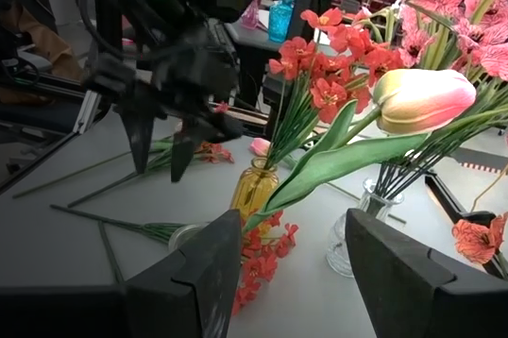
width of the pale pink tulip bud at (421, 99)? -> 3.0 centimetres
